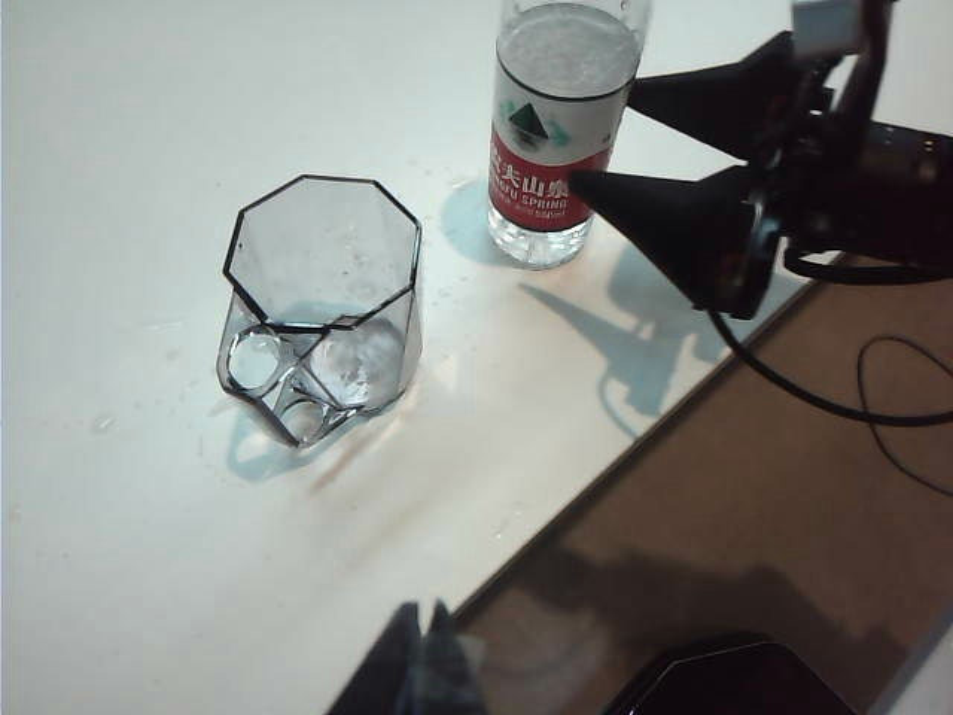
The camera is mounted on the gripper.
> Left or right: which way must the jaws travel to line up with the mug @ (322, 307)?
Left
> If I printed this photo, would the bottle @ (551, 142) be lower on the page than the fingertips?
No
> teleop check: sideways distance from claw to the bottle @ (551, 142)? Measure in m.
Right by 0.037 m
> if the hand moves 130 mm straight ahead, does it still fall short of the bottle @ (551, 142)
Yes
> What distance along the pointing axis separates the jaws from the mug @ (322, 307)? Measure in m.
0.280 m
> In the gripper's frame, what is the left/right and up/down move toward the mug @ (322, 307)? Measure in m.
Left by 0.087 m; down by 0.079 m
